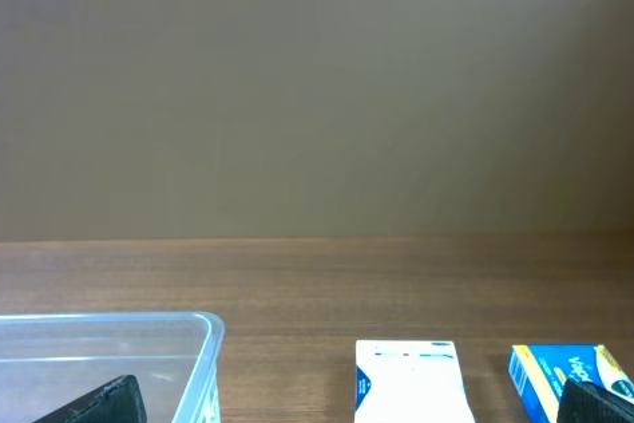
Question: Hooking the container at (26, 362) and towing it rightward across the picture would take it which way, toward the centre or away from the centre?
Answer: toward the centre

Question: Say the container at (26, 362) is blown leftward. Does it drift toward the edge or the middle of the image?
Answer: the edge

